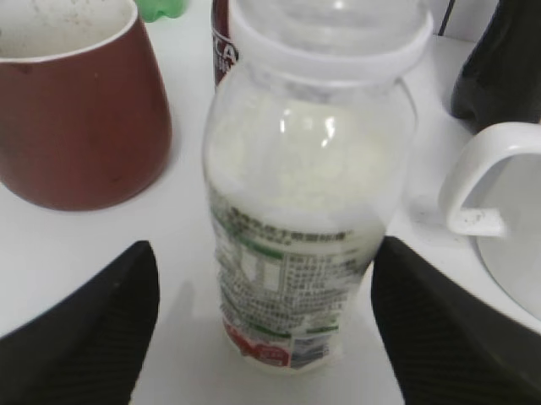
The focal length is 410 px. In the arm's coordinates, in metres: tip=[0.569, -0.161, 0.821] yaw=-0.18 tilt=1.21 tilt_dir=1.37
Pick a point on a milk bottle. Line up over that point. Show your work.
Milk bottle: pixel (304, 212)
Where the gripper would land: (268, 274)
Error right in the picture ~ 0.006 m
Error up in the picture ~ -0.008 m (measured parallel to the ground, though from here the point appears above the landing spot)
Picture right, in the arm's axes = (cos(yaw), sin(yaw)) = (cos(-0.18), sin(-0.18)) = (0.984, -0.179)
Picture up, in the arm's axes = (-sin(yaw), cos(yaw)) = (0.179, 0.984)
Move = error right * picture right + error up * picture up = 0.006 * (0.984, -0.179) + (-0.008) * (0.179, 0.984) = (0.004, -0.009) m
New position = tip + move = (0.569, -0.161) + (0.004, -0.009) = (0.573, -0.170) m
Distance to move = sqrt(0.004**2 + (-0.009)**2) = 0.010 m
Lined up to begin with (within 0.02 m)? 0.010 < 0.02, so yes
